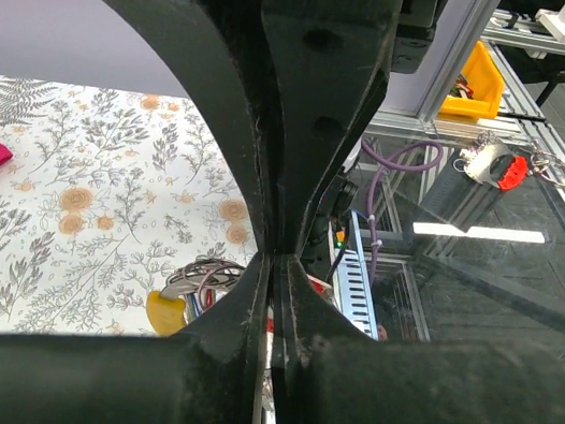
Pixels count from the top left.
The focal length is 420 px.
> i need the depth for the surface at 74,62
28 inches
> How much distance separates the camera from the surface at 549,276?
23 inches
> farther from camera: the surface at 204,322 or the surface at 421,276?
the surface at 421,276
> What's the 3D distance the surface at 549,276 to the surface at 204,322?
26 inches
